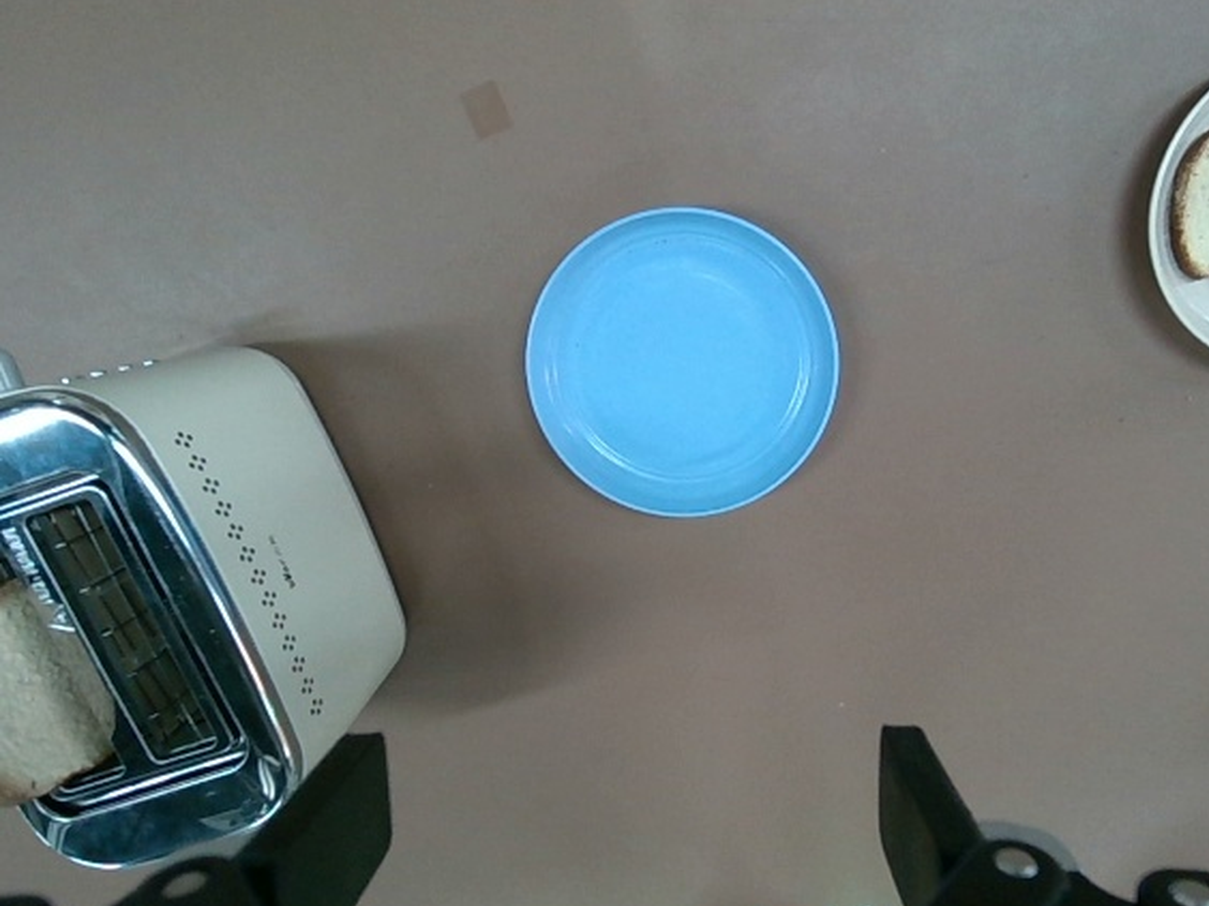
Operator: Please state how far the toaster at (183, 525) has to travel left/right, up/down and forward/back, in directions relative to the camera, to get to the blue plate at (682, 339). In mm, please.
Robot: right: 237, up: 105, forward: 145
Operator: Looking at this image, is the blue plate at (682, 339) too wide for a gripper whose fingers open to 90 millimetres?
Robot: Yes
